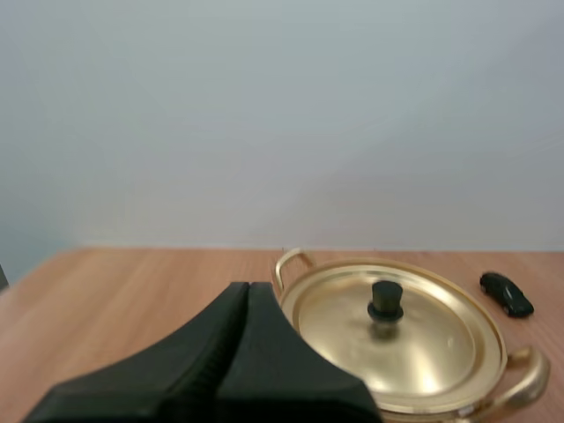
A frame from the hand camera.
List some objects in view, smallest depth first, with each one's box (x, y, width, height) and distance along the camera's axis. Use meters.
- gold metal pot: [274, 249, 276, 174]; 0.235 m
- black plastic object: [367, 280, 37, 43]; 0.252 m
- black plastic object: [479, 272, 55, 46]; 0.392 m

